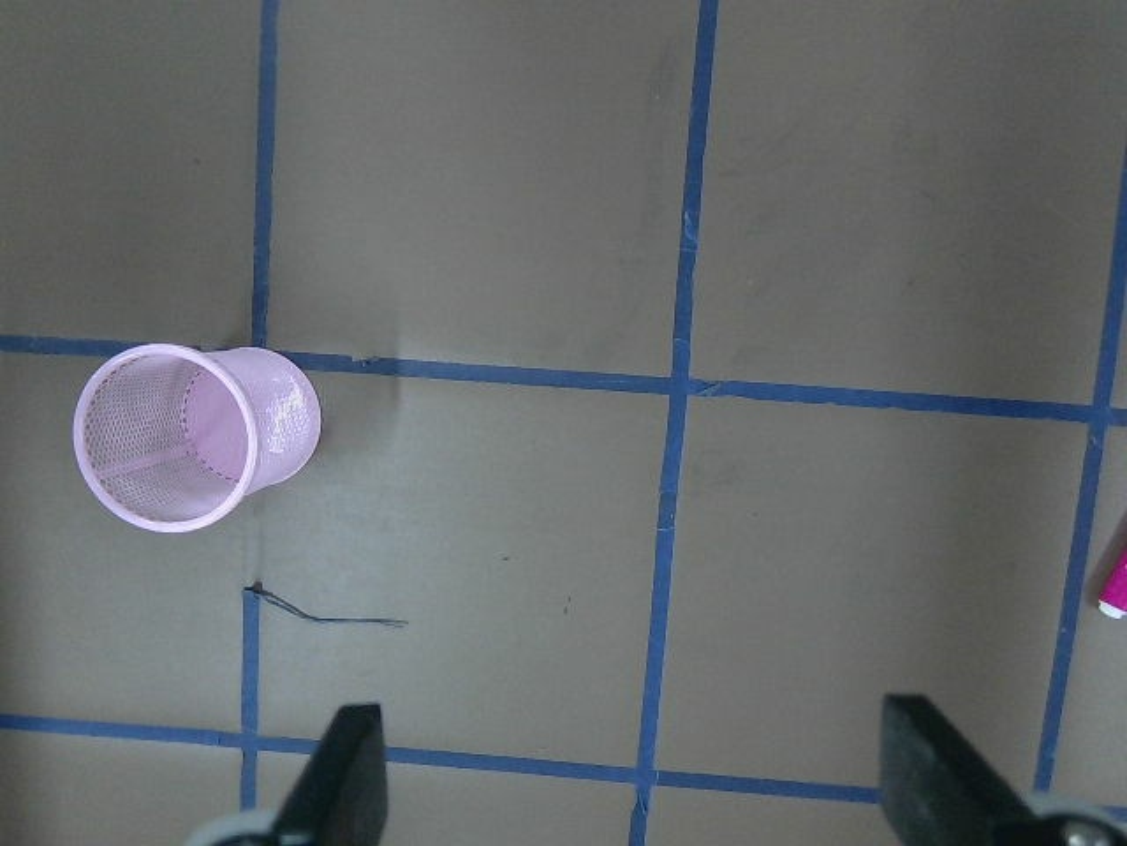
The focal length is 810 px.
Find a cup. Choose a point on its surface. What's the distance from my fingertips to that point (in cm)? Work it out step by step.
Where the fingertips would meet: pixel (629, 723), depth ~ 16.0 cm
Cup: pixel (191, 434), depth ~ 48.4 cm
Ahead = object depth - fingertip depth = 48.4 - 16.0 = 32.4 cm
Right of the fingertips ~ -23.9 cm
Down from the fingertips ~ -5.0 cm
Total distance = sqrt(ahead**2 + right**2 + down**2) = sqrt(32.4**2 + (-23.9)**2 + (-5.0)**2) = 40.6 cm
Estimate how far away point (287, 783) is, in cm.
51.3
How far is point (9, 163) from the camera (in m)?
0.474
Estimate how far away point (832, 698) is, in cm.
49.3
